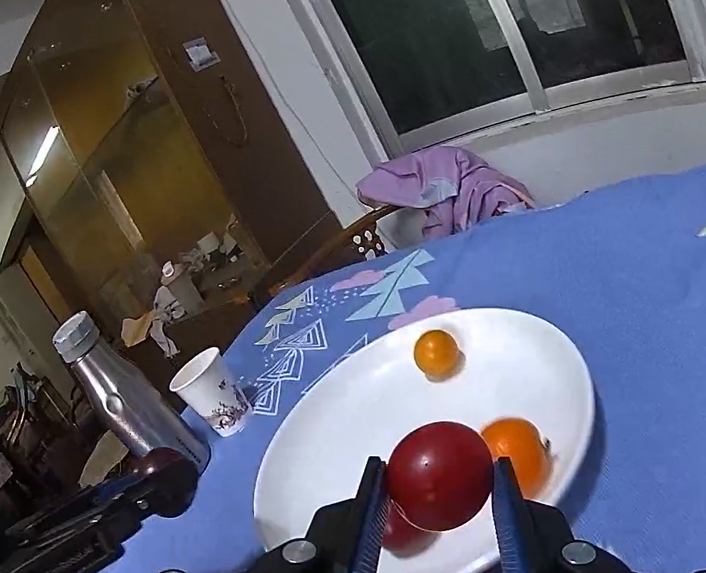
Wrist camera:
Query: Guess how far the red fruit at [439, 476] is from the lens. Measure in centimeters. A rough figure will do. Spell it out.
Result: Ten centimetres
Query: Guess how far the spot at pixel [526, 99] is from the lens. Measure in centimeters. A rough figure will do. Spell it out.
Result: One hundred twenty-seven centimetres
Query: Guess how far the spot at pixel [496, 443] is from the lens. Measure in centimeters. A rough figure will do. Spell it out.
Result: Twenty-one centimetres
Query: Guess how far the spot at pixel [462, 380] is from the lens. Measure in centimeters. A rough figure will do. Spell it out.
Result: Thirty-four centimetres
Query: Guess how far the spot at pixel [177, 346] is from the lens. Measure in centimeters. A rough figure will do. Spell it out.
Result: One hundred fifty-one centimetres
